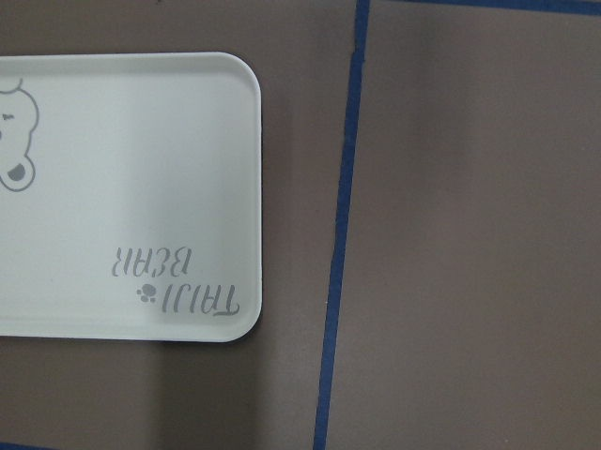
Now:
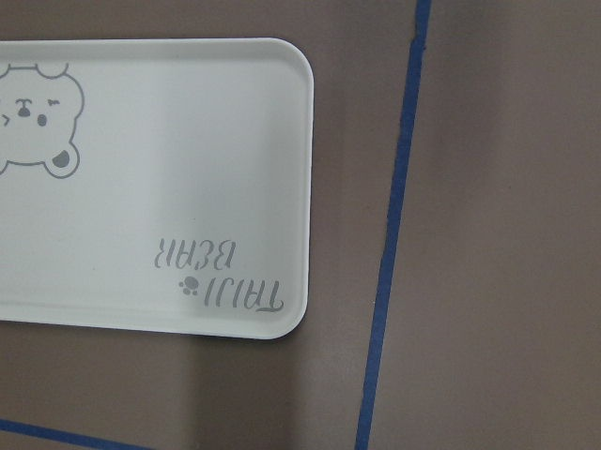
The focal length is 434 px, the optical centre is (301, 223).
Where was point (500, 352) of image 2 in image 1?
[447, 345]
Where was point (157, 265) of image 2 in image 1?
[114, 274]
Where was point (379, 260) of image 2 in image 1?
[330, 261]
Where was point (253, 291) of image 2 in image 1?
[209, 295]
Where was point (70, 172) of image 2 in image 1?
[26, 186]
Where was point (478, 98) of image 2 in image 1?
[415, 106]
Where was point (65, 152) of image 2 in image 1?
[20, 165]
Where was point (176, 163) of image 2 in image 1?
[130, 174]
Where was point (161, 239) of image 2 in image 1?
[118, 248]
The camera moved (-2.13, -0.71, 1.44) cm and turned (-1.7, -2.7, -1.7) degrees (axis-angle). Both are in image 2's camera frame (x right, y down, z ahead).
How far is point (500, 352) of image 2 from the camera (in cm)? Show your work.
In image 1: (447, 345)
Lens distortion: small
With the camera's turn undone = (447, 345) rotated by (1.7, 2.7, 1.7) degrees = (465, 338)
Parallax in x = 465 - 500 = -35 px
Pixels from centre = 465 - 301 = 164 px
Depth = (focal length * move right - pixels from centre * move ahead) / parallax = (434 * (-2.13) - 164 * 1.44) / (-35) = (-924.42 - 236.16) / (-35) = -1160.58 / (-35) = 33.2 cm
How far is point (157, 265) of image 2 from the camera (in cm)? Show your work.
In image 1: (114, 274)
Lens distortion: small
With the camera's turn undone = (114, 274) rotated by (1.7, 2.7, 1.7) degrees = (137, 255)
Parallax in x = 137 - 157 = -20 px
Pixels from centre = 137 - 301 = -164 px
Depth = (focal length * move right - pixels from centre * move ahead) / parallax = (434 * (-2.13) - (-164) * 1.44) / (-20) = (-924.42 - (-236.16)) / (-20) = -688.26 / (-20) = 34.4 cm
